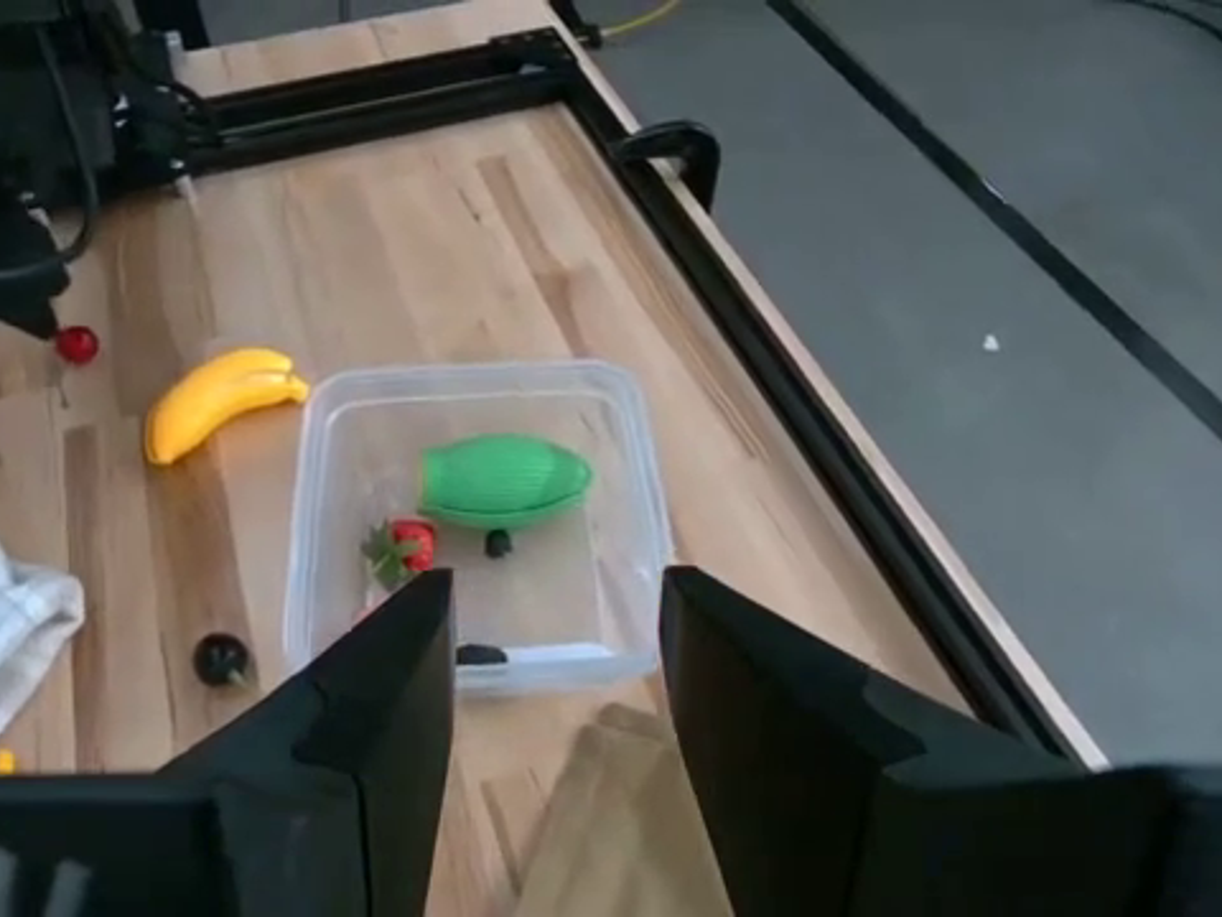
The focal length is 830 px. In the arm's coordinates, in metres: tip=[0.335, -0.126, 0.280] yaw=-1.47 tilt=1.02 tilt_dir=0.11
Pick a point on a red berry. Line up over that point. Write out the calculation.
Red berry: at (403, 541)
Going straight down, the gripper lands: below the picture
Error right in the picture ≈ -0.059 m
Error up in the picture ≈ 0.166 m
Picture right, in the arm's axes = (cos(yaw), sin(yaw)) = (cos(-1.47), sin(-1.47)) = (0.101, -0.995)
Picture up, in the arm's axes = (-sin(yaw), cos(yaw)) = (0.995, 0.101)
Move = error right × picture right + error up × picture up = -0.059 × (0.101, -0.995) + 0.166 × (0.995, 0.101) = (0.159, 0.075) m
New position = tip + move = (0.335, -0.126) + (0.159, 0.075) = (0.494, -0.051) m
Length of the move = √(0.159² + 0.075²) = 0.176 m
Lined up already (within 0.02 m)? 0.176 ≥ 0.02, so no
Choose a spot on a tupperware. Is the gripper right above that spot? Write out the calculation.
Tupperware: at (474, 546)
Going straight down, the gripper lands: below the picture
Error right in the picture ≈ -0.025 m
Error up in the picture ≈ 0.180 m
Picture right, in the arm's axes = (cos(yaw), sin(yaw)) = (cos(-1.47), sin(-1.47)) = (0.101, -0.995)
Picture up, in the arm's axes = (-sin(yaw), cos(yaw)) = (0.995, 0.101)
Move = error right × picture right + error up × picture up = -0.025 × (0.101, -0.995) + 0.180 × (0.995, 0.101) = (0.177, 0.043) m
New position = tip + move = (0.335, -0.126) + (0.177, 0.043) = (0.512, -0.083) m
Length of the move = √(0.177² + 0.043²) = 0.182 m
Lined up (within 0.02 m)? 0.182 ≥ 0.02, so no
